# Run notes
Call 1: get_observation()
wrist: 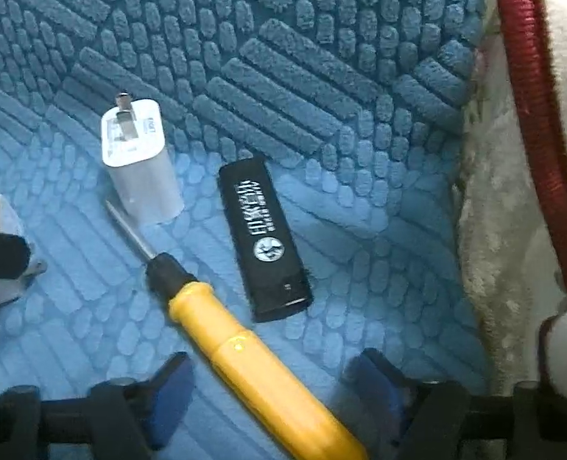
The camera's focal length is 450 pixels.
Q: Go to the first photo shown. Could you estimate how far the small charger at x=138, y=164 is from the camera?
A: Approximately 7.1 inches.
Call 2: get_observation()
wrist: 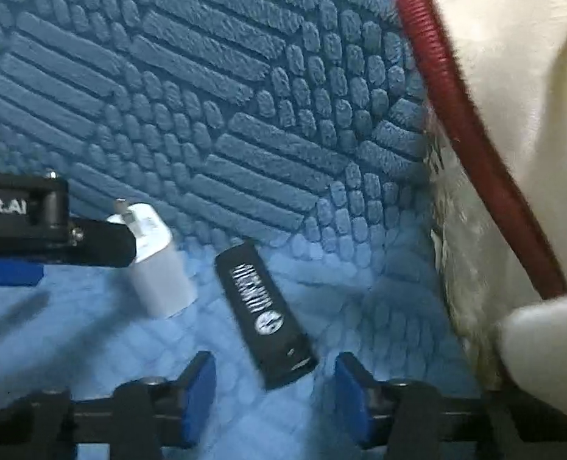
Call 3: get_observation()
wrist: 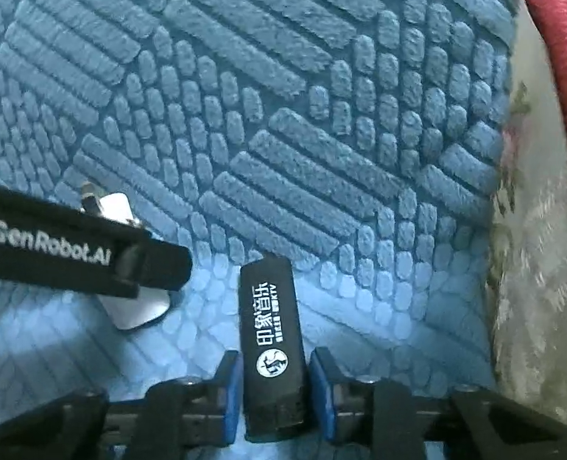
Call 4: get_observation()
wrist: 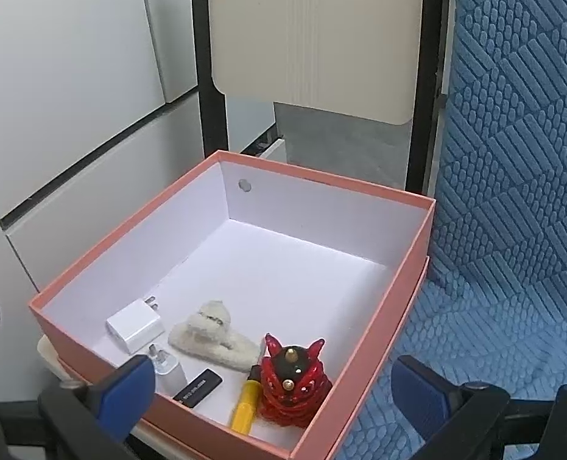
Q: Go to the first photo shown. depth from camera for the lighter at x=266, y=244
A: Approximately 7.5 inches.
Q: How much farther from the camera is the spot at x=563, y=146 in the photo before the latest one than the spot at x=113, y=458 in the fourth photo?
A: 2.1 inches.
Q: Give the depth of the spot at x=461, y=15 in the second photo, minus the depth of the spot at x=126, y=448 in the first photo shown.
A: 1.5 inches.
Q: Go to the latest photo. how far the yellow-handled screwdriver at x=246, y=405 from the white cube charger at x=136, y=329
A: Approximately 6.3 inches.
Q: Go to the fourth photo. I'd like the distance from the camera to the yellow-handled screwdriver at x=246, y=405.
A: Approximately 16.8 inches.
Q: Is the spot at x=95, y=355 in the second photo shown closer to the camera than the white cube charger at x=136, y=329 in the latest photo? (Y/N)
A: Y.
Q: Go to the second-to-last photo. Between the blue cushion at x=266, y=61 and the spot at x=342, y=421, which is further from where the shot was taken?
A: The blue cushion at x=266, y=61.
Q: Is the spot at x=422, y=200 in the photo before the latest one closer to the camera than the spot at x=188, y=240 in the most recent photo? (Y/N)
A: Y.
